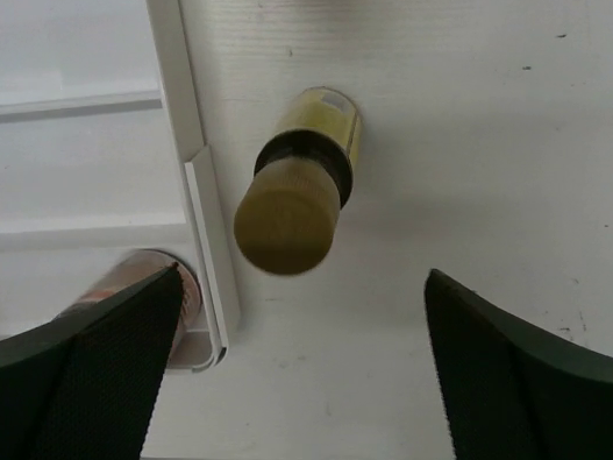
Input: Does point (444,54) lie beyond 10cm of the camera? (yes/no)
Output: yes
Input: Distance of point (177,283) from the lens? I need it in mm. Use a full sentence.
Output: Point (177,283) sits 151mm from the camera.
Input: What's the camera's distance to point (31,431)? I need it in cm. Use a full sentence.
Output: Point (31,431) has a depth from the camera of 7.6cm.
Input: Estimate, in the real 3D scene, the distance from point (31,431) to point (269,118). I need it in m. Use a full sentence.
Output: Taking depth into account, point (31,431) and point (269,118) are 0.211m apart.
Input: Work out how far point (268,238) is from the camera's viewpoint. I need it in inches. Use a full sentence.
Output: Point (268,238) has a depth from the camera of 5.0in.
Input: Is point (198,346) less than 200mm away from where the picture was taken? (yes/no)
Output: no
